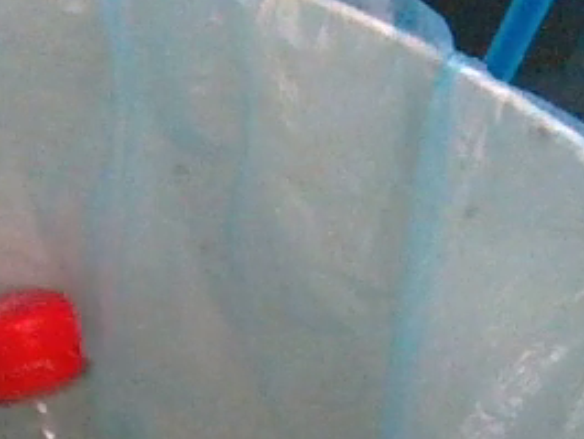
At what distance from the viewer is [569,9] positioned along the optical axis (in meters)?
0.364

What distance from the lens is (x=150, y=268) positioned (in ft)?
0.605

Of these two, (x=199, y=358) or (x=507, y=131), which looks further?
(x=199, y=358)

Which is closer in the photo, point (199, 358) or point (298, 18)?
point (298, 18)

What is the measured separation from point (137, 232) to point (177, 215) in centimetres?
1.2

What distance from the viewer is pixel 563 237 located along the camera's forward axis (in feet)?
0.455

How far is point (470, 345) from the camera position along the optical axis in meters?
0.150

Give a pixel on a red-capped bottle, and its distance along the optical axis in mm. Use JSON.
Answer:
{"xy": [16, 345], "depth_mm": 189}

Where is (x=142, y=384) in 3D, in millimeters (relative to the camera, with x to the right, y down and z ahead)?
(-36, 40, 203)

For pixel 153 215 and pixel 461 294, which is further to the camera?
pixel 153 215

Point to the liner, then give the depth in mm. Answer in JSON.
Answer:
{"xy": [439, 360], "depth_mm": 154}

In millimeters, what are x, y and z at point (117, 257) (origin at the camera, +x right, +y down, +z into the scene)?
(-38, 8, 186)

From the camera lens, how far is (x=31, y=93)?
164 millimetres

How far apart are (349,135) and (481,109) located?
0.071 ft

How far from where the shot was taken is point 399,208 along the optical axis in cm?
15.2

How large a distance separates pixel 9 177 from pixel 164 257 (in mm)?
37

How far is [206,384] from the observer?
7.58 inches

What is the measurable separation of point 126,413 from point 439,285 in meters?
0.096

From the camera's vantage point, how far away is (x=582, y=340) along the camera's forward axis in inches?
5.40
